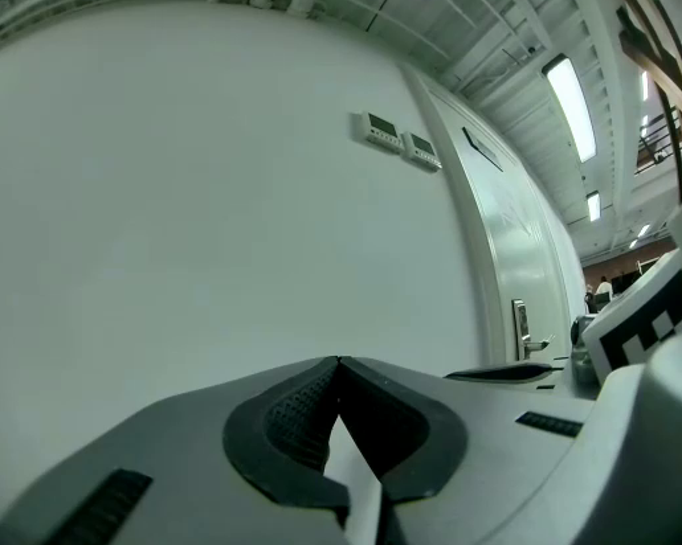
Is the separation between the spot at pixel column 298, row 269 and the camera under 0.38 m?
yes
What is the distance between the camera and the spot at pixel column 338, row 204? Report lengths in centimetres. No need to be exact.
27 cm
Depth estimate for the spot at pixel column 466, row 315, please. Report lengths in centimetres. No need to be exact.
33 cm
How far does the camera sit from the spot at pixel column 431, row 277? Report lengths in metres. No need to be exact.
0.31 m
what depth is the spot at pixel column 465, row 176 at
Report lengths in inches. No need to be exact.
17 in
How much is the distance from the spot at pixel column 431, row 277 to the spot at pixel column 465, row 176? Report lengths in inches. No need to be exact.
13 in
